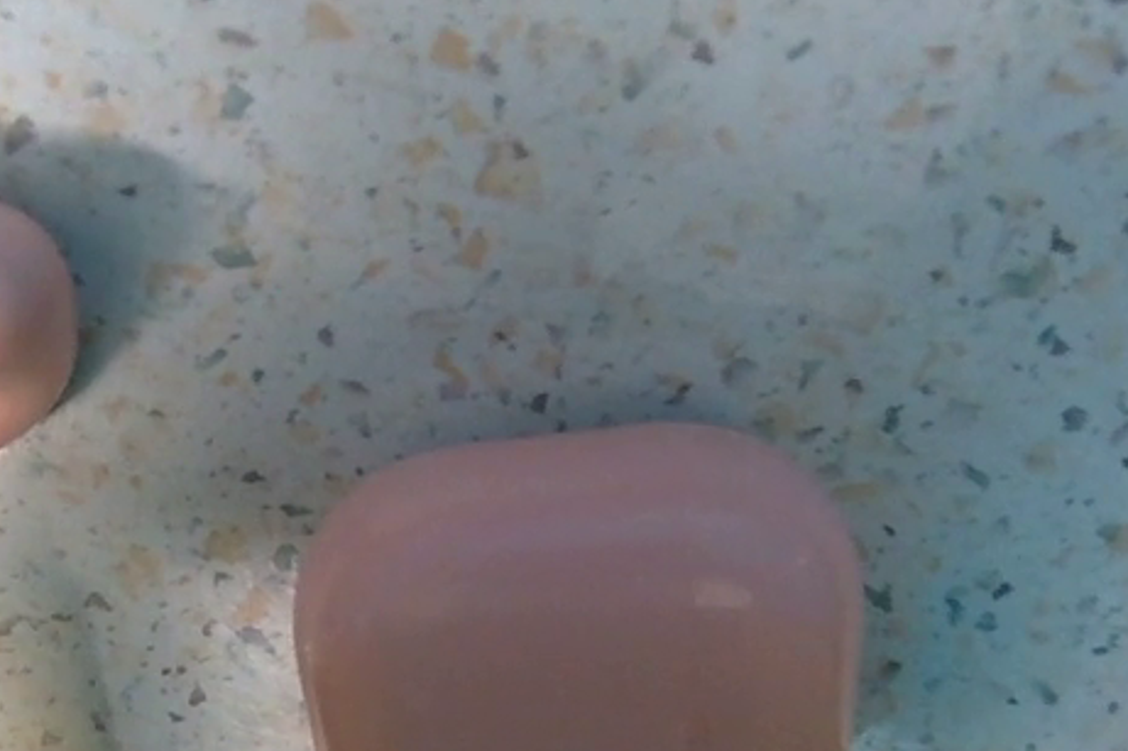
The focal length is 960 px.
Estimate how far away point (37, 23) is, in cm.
7.0
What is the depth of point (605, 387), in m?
0.08
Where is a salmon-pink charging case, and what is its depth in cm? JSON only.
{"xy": [576, 647], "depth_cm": 7.0}
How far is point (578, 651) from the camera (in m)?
0.07
